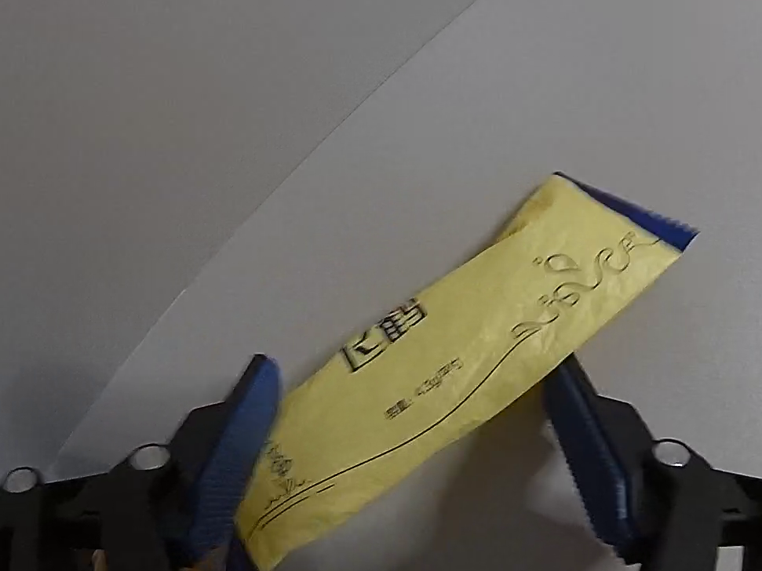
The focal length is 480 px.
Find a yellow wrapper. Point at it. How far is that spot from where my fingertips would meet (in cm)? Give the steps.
Where the fingertips would meet: pixel (413, 371), depth ≈ 12.9 cm
Yellow wrapper: pixel (463, 349), depth ≈ 11.2 cm
Forward = object depth - fingertip depth = 11.2 - 12.9 = -1.7 cm
Right of the fingertips ≈ 1.2 cm
Down from the fingertips ≈ -1.0 cm
Total distance = sqrt(forward^2 + right^2 + down^2) = sqrt((-1.7)^2 + 1.2^2 + (-1.0)^2) = 2.3 cm
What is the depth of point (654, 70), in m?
0.160
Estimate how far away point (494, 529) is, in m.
0.112
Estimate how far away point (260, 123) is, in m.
0.165
